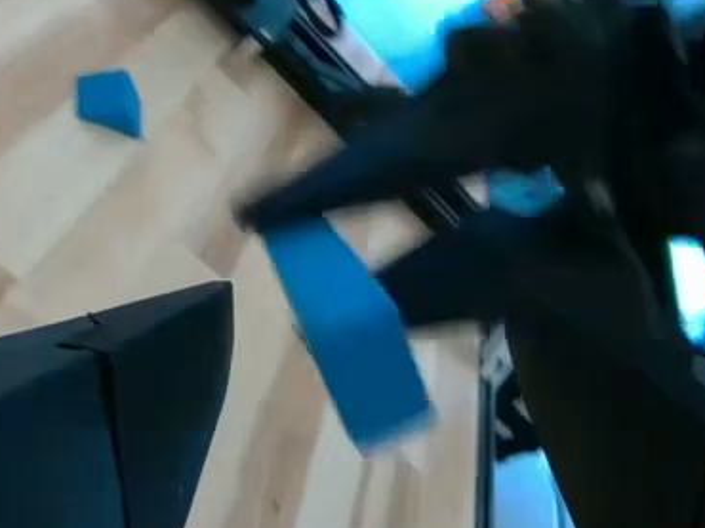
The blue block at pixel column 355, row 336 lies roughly 0.9 cm from the fingertips.
